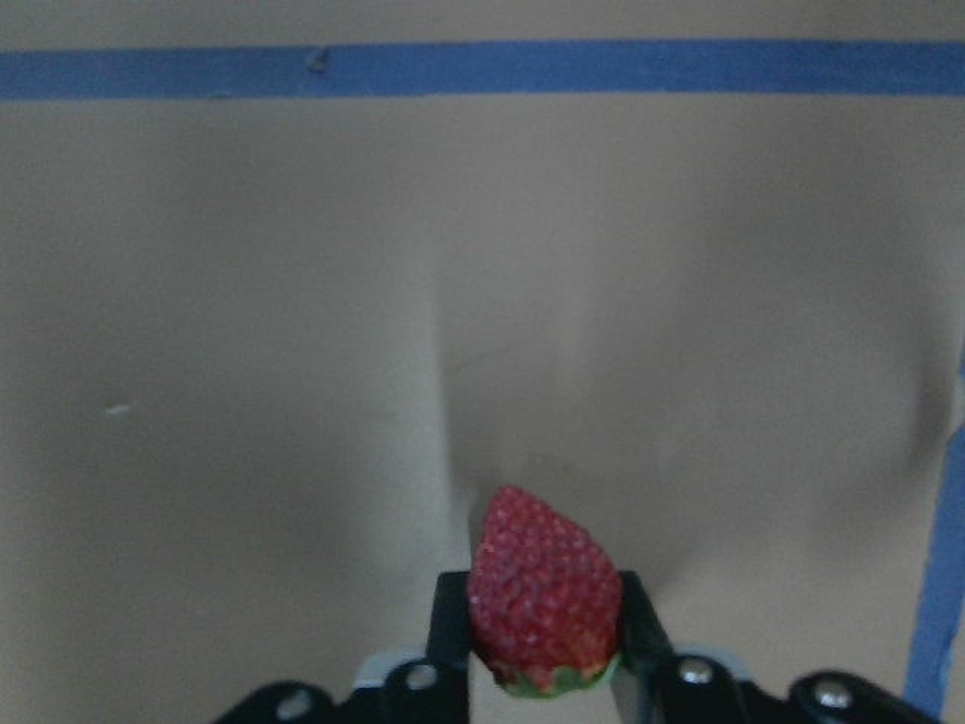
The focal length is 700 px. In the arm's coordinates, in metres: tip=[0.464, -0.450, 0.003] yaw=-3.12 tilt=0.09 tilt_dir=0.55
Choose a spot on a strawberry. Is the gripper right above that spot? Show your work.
Strawberry: pixel (545, 589)
Spot straight below the gripper: (537, 616)
Offset right in the image ≈ 0.001 m
Offset up in the image ≈ 0.022 m
Image right, in the arm's axes = (cos(yaw), sin(yaw)) = (cos(-3.12), sin(-3.12)) = (-1.000, -0.022)
Image up, in the arm's axes = (-sin(yaw), cos(yaw)) = (0.022, -1.000)
Move = offset right × image right + offset up × image up = 0.001 × (-1.000, -0.022) + 0.022 × (0.022, -1.000) = (-0.001, -0.022) m
Goal = tip + move = (0.464, -0.450) + (-0.001, -0.022) = (0.463, -0.472) m
Length of the move = √((-0.001)² + (-0.022)²) = 0.022 m
Lined up (within 0.02 m)? 0.022 ≥ 0.02, so no
